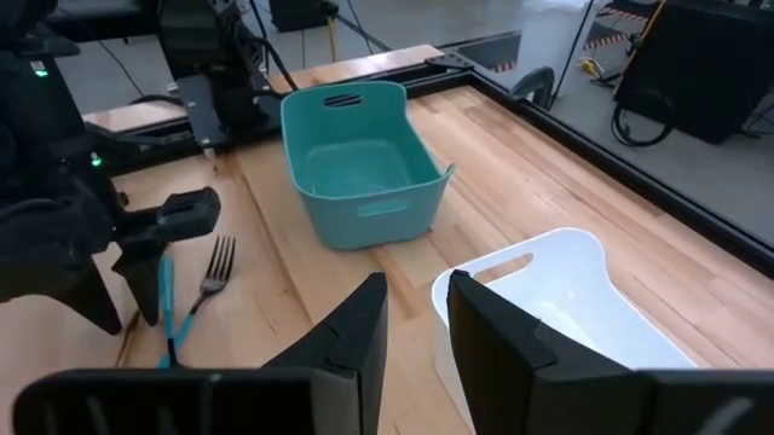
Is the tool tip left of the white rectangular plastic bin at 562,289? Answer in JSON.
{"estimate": true}
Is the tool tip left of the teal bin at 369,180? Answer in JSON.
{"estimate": false}
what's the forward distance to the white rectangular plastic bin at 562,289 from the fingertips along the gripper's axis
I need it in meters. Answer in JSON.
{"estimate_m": 0.185}
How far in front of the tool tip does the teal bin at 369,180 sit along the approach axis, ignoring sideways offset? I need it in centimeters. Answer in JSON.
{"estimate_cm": 35.0}
